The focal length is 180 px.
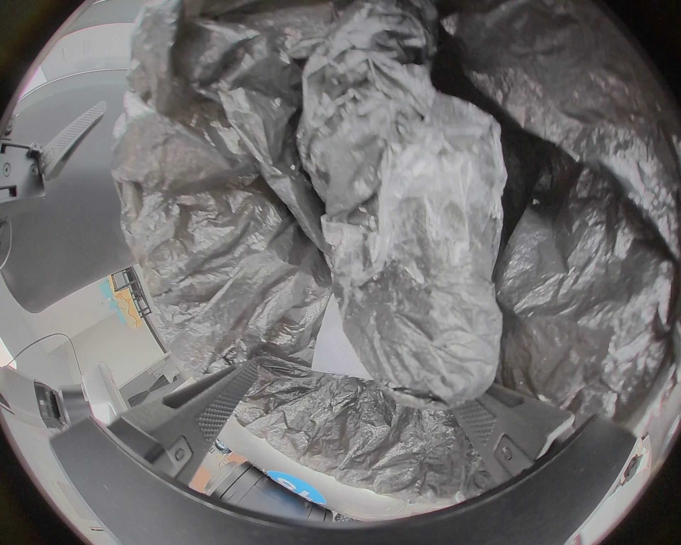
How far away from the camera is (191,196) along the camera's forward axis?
0.265 feet
